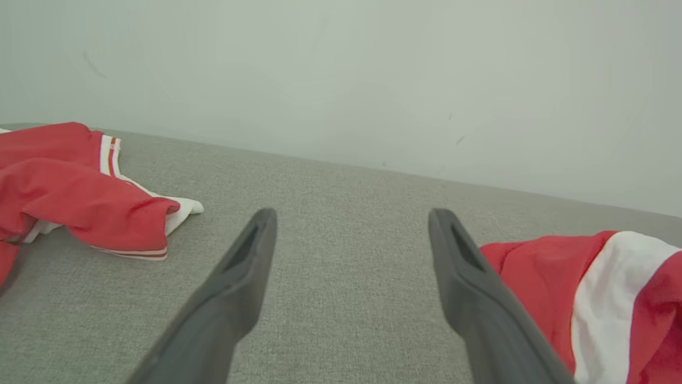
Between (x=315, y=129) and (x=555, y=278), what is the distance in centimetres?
42.6

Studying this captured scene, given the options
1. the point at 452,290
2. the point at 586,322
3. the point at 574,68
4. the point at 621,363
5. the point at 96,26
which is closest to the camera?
the point at 452,290

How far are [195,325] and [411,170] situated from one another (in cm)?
60.9

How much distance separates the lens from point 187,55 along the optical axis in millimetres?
530

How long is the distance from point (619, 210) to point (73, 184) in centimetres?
65.2

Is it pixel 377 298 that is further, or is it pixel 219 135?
pixel 219 135

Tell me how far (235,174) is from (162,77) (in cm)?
26.3

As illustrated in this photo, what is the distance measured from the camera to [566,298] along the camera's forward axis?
242 mm

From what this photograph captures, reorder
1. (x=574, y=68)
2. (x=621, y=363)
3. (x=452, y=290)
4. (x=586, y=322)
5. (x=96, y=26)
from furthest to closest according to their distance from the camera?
(x=574, y=68) → (x=96, y=26) → (x=586, y=322) → (x=621, y=363) → (x=452, y=290)

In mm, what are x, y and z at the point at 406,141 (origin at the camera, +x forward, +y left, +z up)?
(630, -107, 83)

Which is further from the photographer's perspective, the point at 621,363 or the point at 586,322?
the point at 586,322

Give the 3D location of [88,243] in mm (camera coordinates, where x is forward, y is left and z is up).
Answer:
(239, 158, -32)

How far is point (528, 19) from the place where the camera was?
54.5 centimetres

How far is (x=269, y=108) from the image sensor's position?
0.579 meters

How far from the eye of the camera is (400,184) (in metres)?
0.444

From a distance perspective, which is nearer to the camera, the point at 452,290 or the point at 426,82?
the point at 452,290

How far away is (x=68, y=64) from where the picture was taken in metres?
0.520

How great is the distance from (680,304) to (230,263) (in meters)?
0.259

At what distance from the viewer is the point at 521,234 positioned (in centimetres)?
39.4

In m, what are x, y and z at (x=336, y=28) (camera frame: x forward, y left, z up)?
(0.529, 0.007, 0.229)

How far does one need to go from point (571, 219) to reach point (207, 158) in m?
0.432

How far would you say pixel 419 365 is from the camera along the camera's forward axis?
237 millimetres

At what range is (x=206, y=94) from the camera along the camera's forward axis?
1.835 feet
